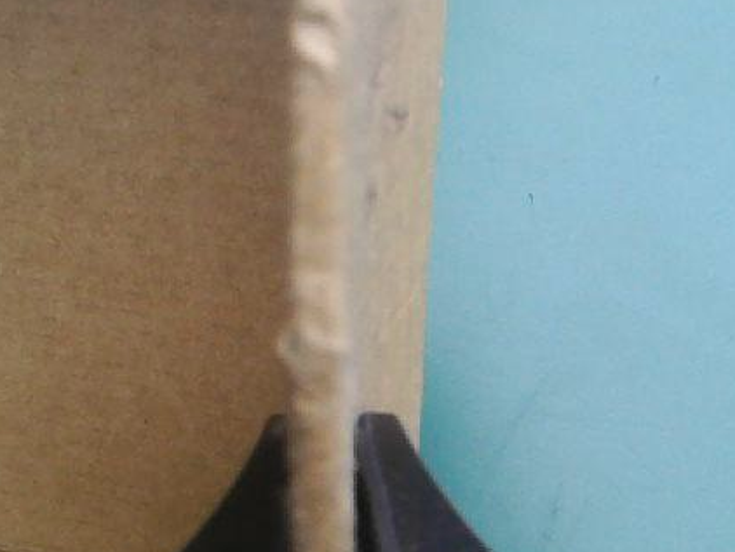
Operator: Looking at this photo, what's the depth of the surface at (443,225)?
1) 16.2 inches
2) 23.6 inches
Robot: 1)
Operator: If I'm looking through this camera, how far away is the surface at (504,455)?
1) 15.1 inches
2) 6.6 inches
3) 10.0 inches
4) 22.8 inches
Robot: 1)
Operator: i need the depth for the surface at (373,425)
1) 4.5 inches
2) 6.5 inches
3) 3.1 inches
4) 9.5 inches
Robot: 1)
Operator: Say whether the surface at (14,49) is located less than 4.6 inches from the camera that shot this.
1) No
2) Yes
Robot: 1)
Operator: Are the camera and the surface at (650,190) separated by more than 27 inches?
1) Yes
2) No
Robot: 2)
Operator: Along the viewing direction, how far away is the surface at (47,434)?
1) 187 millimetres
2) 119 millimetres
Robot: 1)
